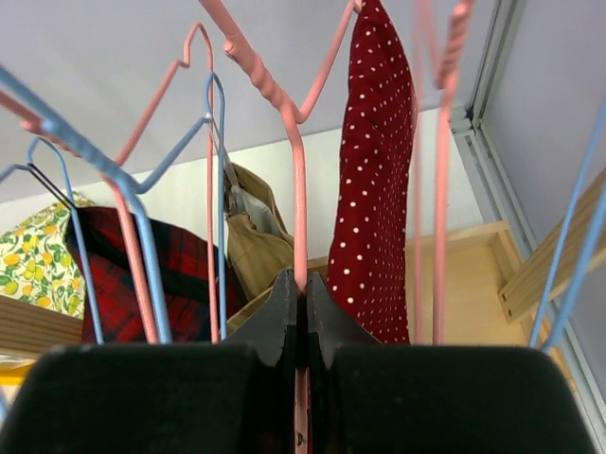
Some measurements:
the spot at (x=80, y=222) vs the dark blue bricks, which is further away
I can't see the dark blue bricks here.

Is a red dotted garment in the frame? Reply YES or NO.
YES

